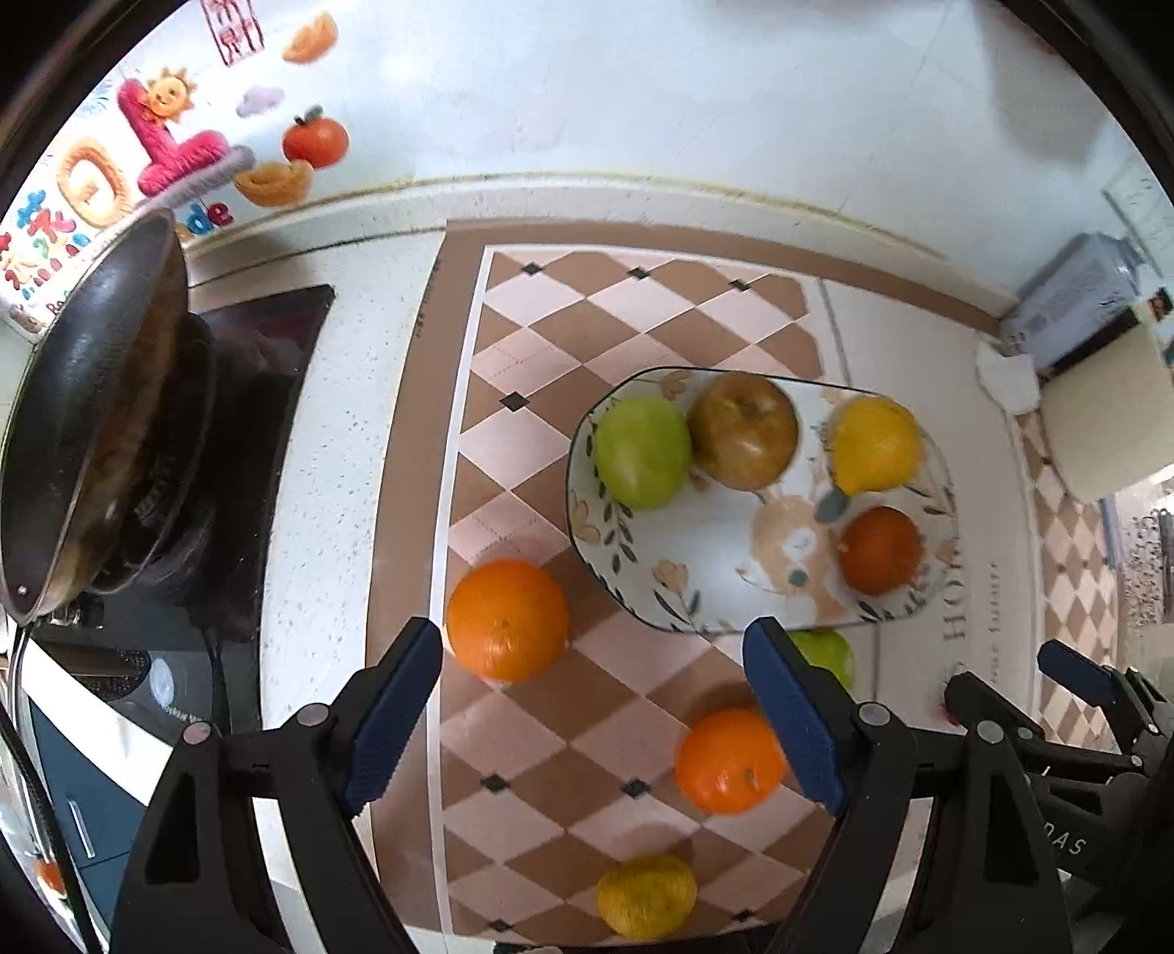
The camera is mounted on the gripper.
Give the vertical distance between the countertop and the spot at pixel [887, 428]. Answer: 6.6 cm
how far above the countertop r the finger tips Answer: 13.1 cm
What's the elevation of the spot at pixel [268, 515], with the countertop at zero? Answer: 0.0 cm
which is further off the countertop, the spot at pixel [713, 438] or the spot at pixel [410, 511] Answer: The spot at pixel [713, 438]
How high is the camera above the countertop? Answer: 26.6 cm
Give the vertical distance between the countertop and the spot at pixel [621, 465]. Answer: 5.3 cm
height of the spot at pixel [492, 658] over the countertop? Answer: 4.8 cm
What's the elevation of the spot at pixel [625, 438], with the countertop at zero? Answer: 5.9 cm
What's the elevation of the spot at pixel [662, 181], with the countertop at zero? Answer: 4.4 cm
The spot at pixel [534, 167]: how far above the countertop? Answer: 5.1 cm
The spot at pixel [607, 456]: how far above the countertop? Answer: 5.1 cm
